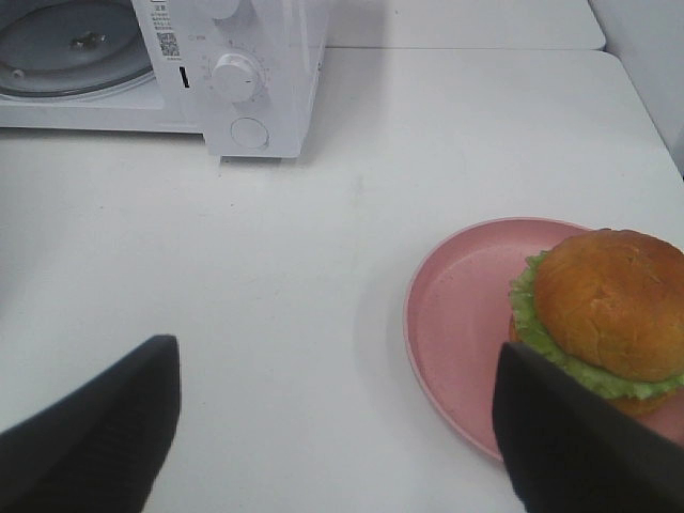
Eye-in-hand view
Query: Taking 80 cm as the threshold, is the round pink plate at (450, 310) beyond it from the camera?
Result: No.
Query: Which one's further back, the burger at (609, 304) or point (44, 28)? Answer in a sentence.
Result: Between the burger at (609, 304) and point (44, 28), the greater distance from the camera belongs to point (44, 28).
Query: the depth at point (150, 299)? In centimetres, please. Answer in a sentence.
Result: Along the camera's viewing axis, point (150, 299) is 42.2 cm out.
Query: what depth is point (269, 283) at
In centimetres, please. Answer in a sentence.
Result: The camera is separated from point (269, 283) by 42.7 cm.
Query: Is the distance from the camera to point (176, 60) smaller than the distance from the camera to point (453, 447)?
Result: No.
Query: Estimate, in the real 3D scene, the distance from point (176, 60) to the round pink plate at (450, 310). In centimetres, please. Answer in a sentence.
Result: The real-world distance between point (176, 60) and the round pink plate at (450, 310) is approximately 29.7 cm.
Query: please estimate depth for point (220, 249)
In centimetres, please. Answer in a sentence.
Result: Seen from the camera, point (220, 249) lies at a depth of 45.3 cm.
